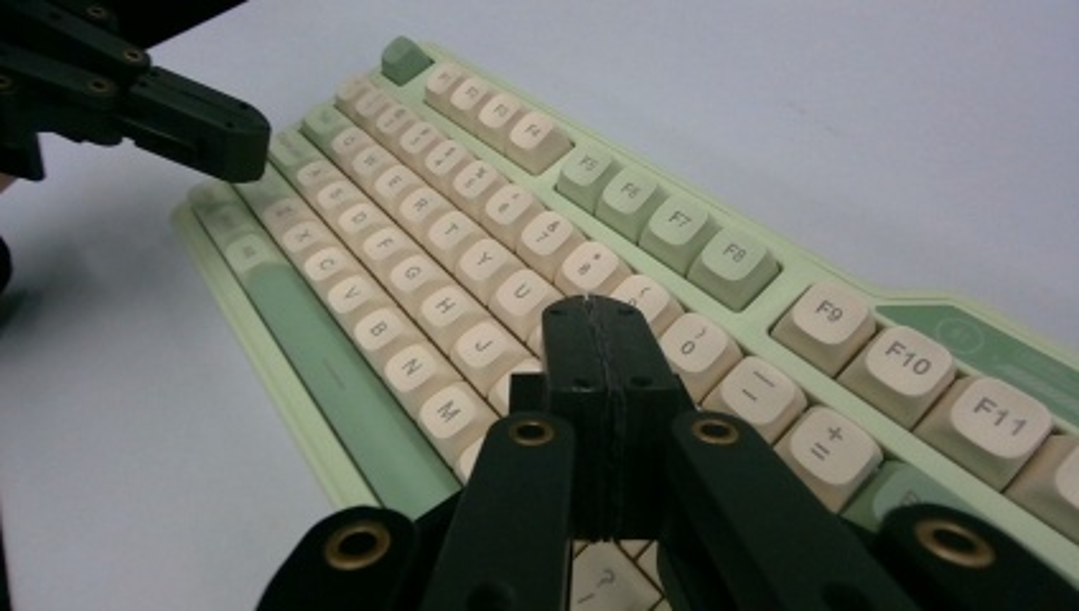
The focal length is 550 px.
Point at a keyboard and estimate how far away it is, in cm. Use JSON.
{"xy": [444, 210], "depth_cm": 18.9}
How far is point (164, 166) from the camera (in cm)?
29.5
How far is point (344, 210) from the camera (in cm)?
20.2
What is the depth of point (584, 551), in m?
0.111
